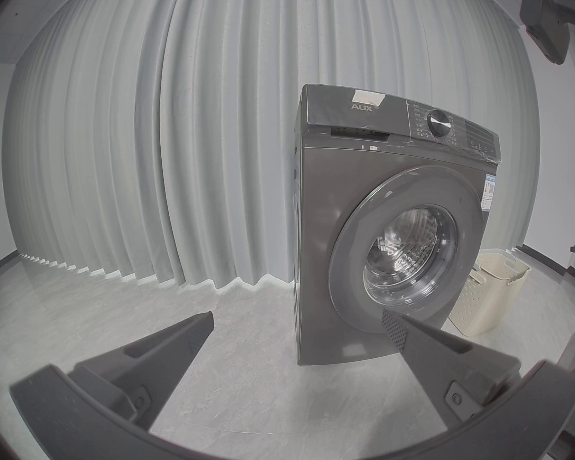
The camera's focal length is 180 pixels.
lens-to-point 241,256 distance:
98.2 centimetres
point-to-point distance point 359,191–point 166,234:
93.6 centimetres
depth at point 359,191:
33.9 centimetres
